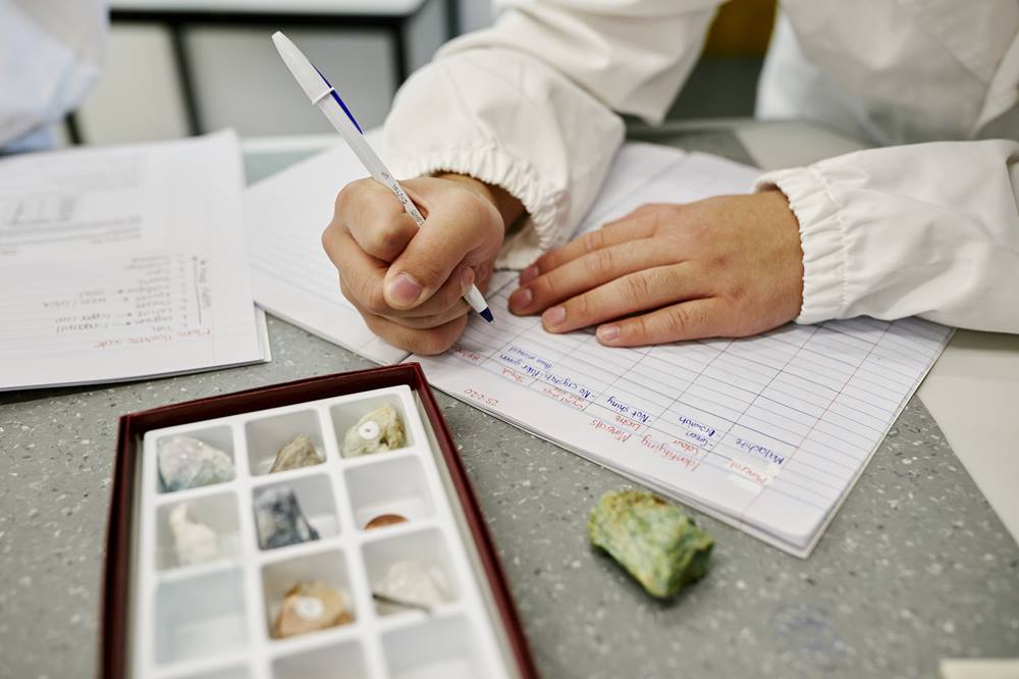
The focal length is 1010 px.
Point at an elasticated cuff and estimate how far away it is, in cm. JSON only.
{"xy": [513, 184], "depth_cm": 48.3}
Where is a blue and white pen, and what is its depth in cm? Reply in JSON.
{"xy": [356, 139], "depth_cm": 39.5}
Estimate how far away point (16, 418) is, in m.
0.397
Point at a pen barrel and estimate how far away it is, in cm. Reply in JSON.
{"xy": [368, 156], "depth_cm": 39.9}
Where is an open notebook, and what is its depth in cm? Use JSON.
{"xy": [639, 399], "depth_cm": 39.6}
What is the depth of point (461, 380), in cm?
40.9
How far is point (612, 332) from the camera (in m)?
0.427
